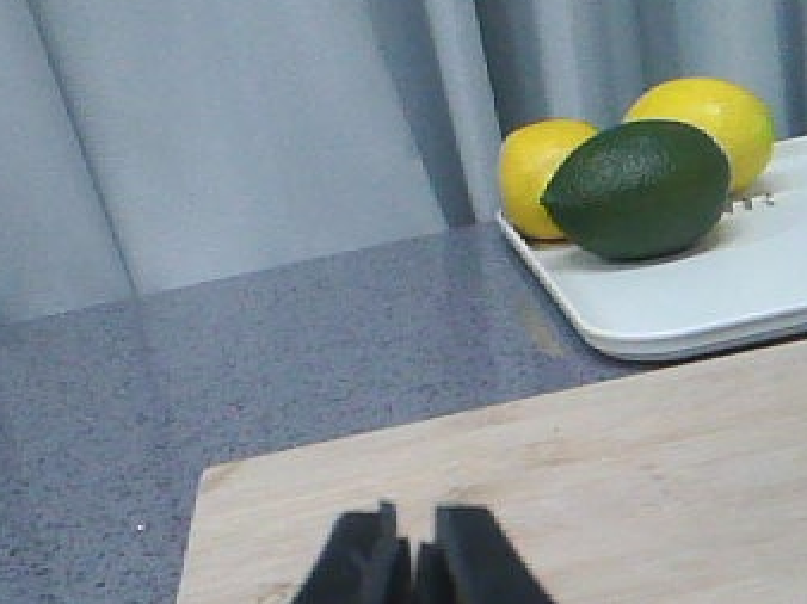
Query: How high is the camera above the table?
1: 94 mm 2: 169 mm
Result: 2
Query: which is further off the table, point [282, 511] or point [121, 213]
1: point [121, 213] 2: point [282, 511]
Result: 1
